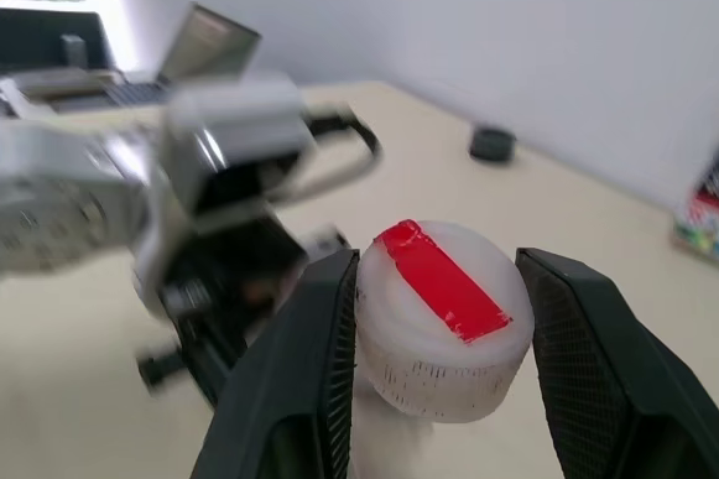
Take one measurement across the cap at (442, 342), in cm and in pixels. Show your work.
Actual size: about 3.8 cm
Opposite edges: (438, 421), (450, 223)
Size in the image = sqrt((450 - 438)^2 + (421 - 223)^2) = 198 px
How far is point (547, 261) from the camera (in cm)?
8.8
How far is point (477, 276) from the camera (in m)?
0.090
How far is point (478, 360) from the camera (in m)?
0.080
